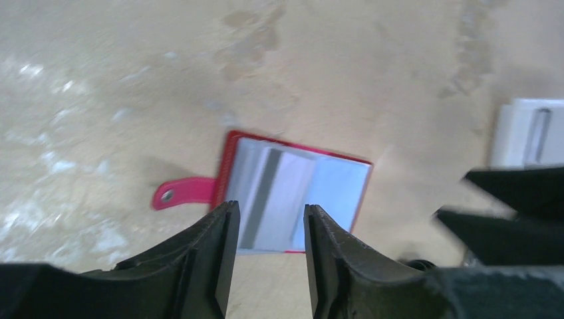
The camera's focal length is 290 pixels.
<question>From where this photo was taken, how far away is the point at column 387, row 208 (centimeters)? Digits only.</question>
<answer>33.9</answer>
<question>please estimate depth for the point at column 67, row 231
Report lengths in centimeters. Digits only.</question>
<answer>18.7</answer>
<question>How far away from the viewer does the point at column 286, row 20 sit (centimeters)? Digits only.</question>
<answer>23.1</answer>
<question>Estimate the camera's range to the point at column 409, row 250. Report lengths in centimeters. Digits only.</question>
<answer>38.0</answer>
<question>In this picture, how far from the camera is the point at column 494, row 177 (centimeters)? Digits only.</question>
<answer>25.8</answer>
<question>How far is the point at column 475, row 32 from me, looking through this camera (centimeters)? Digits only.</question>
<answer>35.4</answer>
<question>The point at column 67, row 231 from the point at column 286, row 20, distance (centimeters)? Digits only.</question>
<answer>22.1</answer>
